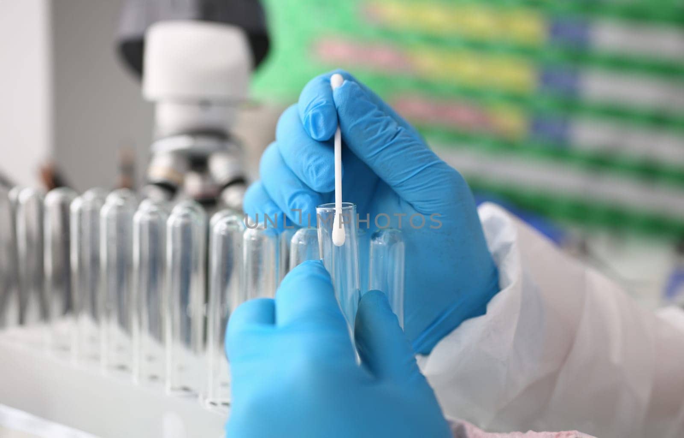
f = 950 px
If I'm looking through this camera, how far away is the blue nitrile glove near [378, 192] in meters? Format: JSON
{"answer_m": 0.477}
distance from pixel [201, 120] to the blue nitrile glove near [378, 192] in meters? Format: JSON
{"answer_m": 0.269}
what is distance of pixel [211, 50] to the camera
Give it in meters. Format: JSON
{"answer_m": 0.677}
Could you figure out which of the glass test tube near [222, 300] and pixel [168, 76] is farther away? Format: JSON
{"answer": "pixel [168, 76]"}
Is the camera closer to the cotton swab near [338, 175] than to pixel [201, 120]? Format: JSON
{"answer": true}
